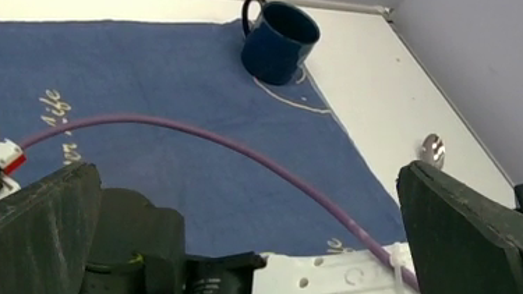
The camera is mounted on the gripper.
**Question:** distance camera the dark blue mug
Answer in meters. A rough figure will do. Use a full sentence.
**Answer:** Seen from the camera, the dark blue mug lies at a depth of 0.72 m.

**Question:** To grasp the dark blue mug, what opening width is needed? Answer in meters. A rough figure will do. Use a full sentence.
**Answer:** The real width of the dark blue mug is roughly 0.09 m.

